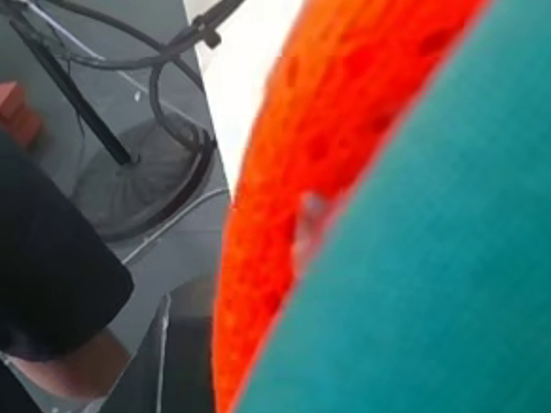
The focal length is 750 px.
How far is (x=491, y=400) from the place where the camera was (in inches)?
2.02

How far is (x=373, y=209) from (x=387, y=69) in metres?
0.013

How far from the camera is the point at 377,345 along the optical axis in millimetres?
53

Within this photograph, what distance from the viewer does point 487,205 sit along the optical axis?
0.051 m

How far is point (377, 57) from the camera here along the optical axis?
6.1 centimetres

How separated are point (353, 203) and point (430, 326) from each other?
1.0 centimetres

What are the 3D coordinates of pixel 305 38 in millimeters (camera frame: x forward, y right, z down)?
(64, 2, -14)

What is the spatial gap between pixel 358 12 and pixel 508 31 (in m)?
0.014

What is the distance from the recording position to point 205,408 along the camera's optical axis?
2.73 inches

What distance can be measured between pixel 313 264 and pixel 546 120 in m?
0.019

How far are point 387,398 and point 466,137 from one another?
0.062ft

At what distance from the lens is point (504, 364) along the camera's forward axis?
0.167 ft

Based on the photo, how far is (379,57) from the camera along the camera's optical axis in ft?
0.200

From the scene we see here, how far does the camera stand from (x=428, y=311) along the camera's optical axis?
52mm

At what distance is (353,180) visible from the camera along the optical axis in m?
0.064

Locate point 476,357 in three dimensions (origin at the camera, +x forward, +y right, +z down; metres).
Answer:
(0.051, 0.014, 0.010)

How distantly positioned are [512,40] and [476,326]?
0.019 metres

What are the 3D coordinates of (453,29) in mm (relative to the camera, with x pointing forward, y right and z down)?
(58, 13, -13)
